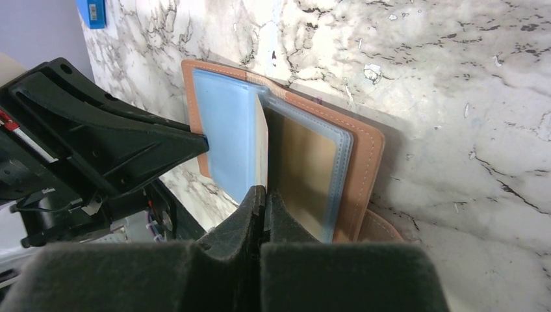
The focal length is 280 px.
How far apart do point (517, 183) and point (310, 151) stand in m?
0.082

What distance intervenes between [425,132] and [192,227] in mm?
314

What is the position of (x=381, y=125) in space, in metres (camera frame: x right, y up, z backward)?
(0.045, 0.014, -0.120)

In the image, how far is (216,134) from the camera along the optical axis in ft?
0.698

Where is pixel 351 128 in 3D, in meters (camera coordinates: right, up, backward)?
(0.032, 0.013, -0.124)

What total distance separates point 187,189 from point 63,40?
0.434 meters

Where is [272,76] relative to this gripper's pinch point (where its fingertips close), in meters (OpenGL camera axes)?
(0.003, 0.066, -0.013)

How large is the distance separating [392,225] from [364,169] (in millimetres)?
31

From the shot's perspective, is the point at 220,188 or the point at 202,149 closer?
the point at 202,149

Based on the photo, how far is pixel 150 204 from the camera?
0.429m

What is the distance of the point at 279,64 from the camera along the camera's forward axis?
15.5 centimetres

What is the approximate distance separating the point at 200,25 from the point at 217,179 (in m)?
0.119

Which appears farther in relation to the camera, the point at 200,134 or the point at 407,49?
the point at 200,134

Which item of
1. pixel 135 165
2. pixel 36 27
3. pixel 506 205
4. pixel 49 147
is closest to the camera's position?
pixel 506 205

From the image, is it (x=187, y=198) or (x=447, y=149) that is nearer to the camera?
(x=447, y=149)

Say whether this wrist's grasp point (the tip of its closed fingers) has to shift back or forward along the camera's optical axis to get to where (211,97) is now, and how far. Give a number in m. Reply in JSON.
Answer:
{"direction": "forward", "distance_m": 0.048}

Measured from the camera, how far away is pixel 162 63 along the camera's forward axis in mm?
274

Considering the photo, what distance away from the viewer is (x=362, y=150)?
0.122m

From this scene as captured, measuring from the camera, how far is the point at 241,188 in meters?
0.209

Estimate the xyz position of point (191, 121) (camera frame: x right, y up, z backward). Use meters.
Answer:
(-0.068, 0.029, -0.225)

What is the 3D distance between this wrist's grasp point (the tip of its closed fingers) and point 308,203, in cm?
2.5

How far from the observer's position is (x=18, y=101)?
169 mm

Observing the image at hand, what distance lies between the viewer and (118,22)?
1.108 feet

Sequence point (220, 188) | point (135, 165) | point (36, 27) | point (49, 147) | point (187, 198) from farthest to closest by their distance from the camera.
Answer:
1. point (36, 27)
2. point (187, 198)
3. point (220, 188)
4. point (135, 165)
5. point (49, 147)

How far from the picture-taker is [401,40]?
10.4cm

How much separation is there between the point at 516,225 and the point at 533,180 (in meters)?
0.017

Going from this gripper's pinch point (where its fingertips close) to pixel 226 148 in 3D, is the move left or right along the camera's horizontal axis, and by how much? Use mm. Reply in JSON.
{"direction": "left", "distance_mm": 32}
